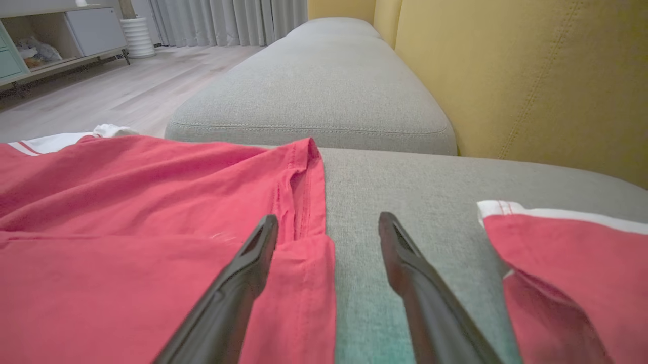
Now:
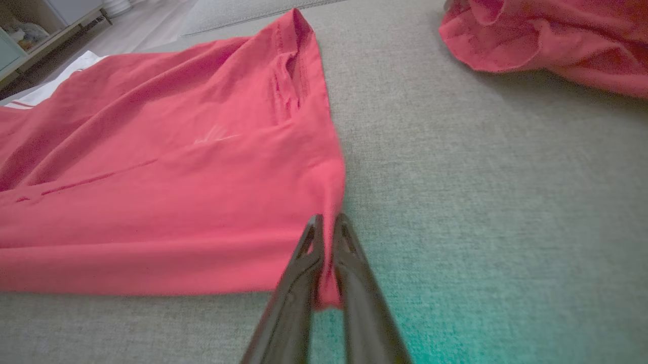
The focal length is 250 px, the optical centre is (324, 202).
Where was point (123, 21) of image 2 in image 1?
[142, 64]
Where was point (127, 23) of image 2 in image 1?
[145, 67]
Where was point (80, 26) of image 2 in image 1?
[97, 58]
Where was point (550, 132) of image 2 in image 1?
out of view
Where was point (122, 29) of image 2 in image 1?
[138, 71]
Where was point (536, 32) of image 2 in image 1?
out of view
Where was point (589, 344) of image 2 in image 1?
out of view
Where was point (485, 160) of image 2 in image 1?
out of view
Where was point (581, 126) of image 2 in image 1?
out of view
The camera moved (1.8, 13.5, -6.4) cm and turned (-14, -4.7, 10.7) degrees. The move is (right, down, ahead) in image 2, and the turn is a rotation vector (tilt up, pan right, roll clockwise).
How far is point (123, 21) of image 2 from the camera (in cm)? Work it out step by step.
In image 1: (142, 64)
Lens distortion: too large to triangulate
Depth by eye ≈ 216.7 cm
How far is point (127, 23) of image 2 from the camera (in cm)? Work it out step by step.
In image 1: (145, 67)
Lens distortion: too large to triangulate
Depth by eye ≈ 207.3 cm
